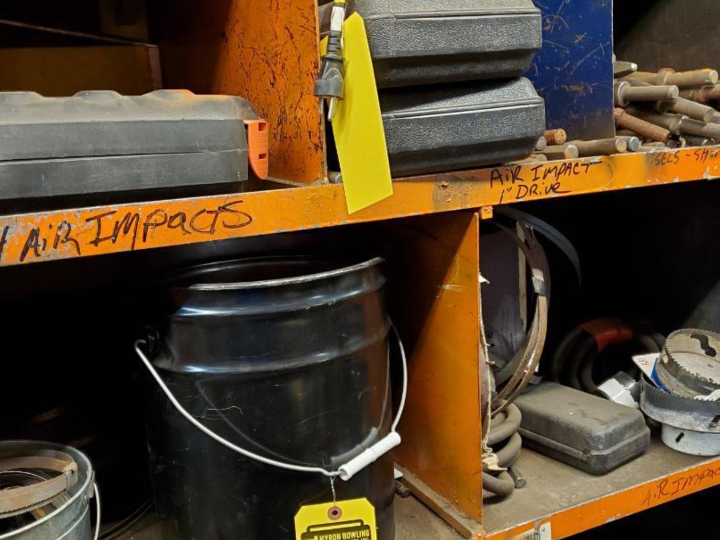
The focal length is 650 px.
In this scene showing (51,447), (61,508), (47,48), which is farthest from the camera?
(47,48)

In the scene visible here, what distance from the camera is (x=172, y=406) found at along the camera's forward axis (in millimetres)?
730

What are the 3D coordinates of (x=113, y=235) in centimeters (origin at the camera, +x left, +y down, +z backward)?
(23, -3, -59)

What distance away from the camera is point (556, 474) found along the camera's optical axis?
3.40ft

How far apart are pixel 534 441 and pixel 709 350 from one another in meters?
0.33

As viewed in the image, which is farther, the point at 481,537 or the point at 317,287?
the point at 481,537

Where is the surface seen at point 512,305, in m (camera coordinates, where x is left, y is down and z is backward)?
(-0.27, 0.06, -1.18)

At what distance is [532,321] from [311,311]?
1.77ft

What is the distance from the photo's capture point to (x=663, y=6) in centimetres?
125

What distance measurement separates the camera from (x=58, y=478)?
70 cm

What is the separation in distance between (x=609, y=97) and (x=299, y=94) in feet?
1.56

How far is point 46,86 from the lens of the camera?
1.30m

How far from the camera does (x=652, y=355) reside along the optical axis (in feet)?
3.87

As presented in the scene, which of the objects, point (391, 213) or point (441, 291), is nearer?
point (391, 213)

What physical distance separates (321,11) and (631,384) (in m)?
0.88

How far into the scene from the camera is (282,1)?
2.40 ft

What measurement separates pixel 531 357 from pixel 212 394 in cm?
50

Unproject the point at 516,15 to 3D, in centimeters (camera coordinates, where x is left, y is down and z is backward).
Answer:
(-17, -27, -71)

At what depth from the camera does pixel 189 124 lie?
2.02 feet

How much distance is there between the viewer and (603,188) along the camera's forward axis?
86 cm

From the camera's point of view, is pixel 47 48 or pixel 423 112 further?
pixel 47 48

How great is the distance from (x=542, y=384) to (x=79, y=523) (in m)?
0.85

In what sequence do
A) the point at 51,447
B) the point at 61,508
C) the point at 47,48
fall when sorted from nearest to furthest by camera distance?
the point at 61,508, the point at 51,447, the point at 47,48
